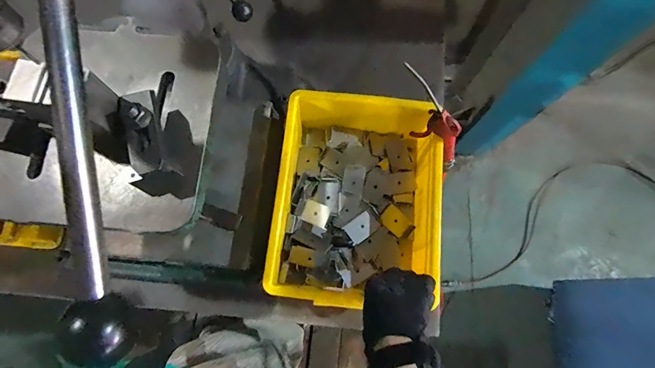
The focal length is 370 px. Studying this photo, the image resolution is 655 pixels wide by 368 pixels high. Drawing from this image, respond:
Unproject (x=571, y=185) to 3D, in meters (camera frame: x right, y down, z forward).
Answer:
(0.941, 0.006, 1.423)

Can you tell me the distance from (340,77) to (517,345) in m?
1.053

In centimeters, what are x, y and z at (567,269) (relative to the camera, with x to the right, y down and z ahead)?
(88.6, 31.5, 136.5)

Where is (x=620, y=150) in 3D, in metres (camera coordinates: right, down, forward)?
(1.063, -0.121, 1.343)

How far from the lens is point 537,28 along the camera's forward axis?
103.7 cm

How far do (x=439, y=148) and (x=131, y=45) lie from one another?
1.515ft

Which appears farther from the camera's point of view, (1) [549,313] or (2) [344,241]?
(1) [549,313]

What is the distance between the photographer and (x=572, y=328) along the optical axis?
1.128 metres

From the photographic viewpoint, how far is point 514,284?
51.38 inches

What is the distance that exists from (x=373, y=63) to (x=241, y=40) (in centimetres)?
27.7

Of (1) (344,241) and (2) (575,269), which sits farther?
(2) (575,269)

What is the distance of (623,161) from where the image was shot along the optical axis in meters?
1.350

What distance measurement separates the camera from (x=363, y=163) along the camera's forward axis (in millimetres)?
683

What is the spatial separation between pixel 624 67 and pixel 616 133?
32.8 cm

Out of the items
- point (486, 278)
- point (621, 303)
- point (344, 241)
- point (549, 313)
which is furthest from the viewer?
point (486, 278)

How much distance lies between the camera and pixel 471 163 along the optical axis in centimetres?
147.7

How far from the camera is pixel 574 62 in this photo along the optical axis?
867mm

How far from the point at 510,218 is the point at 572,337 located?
17.28 inches

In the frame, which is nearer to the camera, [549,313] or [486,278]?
[549,313]

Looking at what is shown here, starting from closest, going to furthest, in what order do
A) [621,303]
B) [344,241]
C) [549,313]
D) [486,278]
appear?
[344,241], [621,303], [549,313], [486,278]

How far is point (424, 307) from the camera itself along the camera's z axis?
0.419 meters

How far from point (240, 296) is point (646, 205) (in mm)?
1496

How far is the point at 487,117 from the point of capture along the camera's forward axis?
3.815 feet
